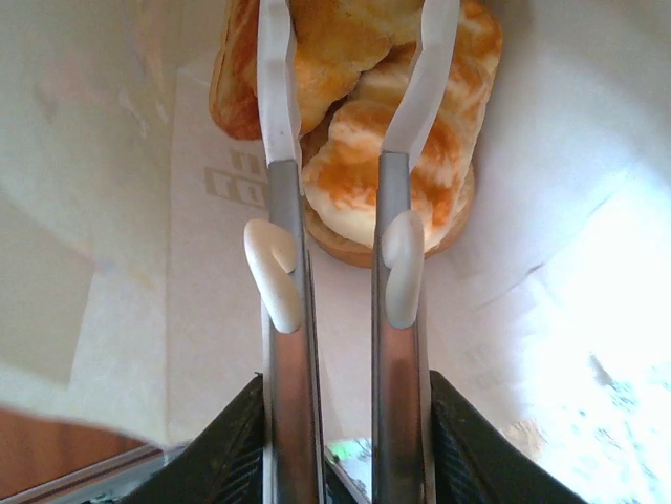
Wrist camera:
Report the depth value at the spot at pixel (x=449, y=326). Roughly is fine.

Approximately 10 in

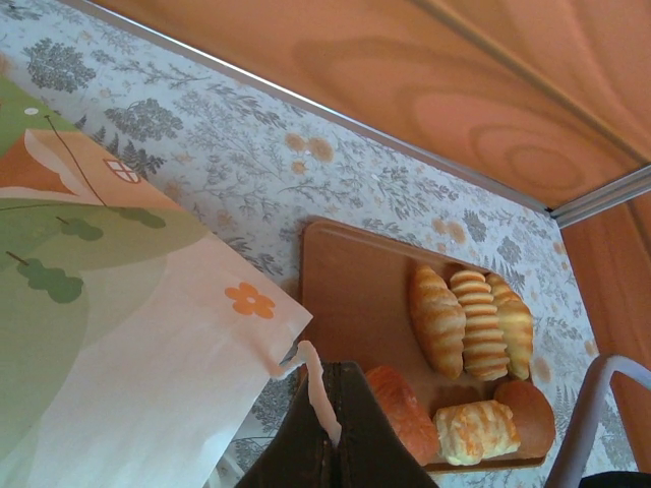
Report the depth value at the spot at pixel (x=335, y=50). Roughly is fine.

Approximately 21 in

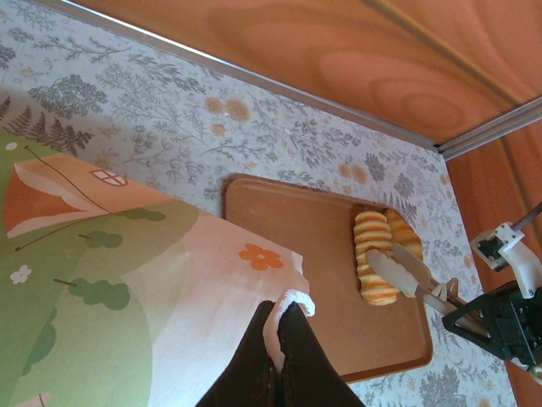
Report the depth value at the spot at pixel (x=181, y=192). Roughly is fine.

Approximately 16 in

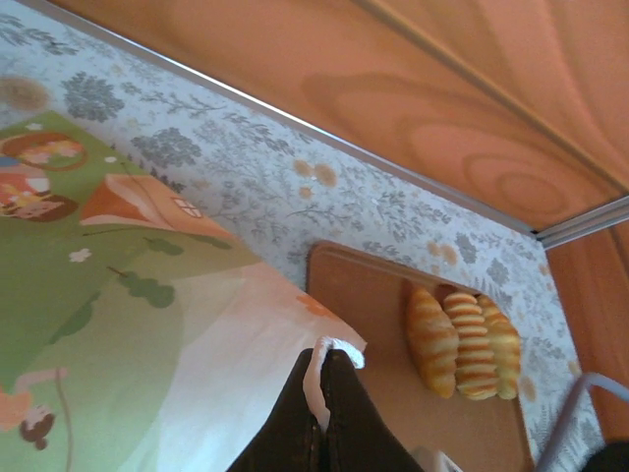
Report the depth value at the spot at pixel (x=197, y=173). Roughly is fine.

Approximately 17 in

